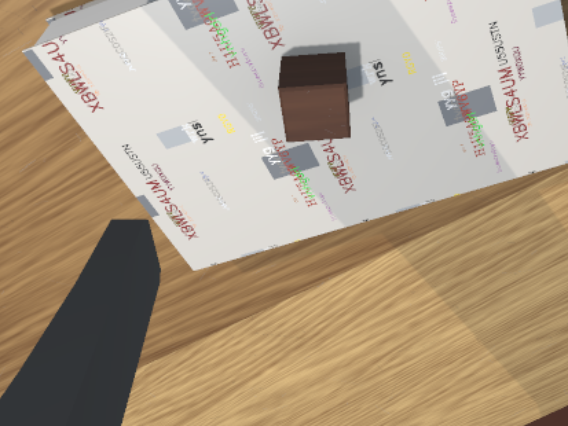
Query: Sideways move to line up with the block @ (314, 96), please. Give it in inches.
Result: Left 0.8 in
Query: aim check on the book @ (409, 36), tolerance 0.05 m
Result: Yes
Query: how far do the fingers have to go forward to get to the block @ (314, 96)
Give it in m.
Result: Approx. 0.105 m
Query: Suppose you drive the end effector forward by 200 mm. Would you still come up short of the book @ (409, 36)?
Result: No
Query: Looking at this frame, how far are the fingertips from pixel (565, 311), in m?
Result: Approx. 0.307 m
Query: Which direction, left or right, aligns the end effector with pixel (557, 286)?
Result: Right
